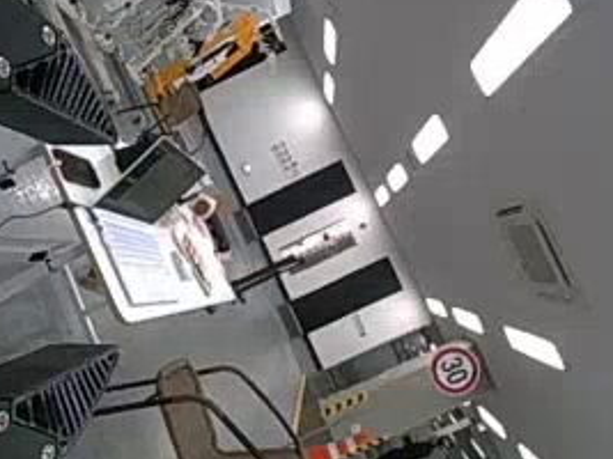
Can the hand, opened 0.22 meters, get around the round sign located at column 455, row 370?
No

Depth of the round sign located at column 455, row 370 from the viewer? Give it in meters.
About 4.57 meters

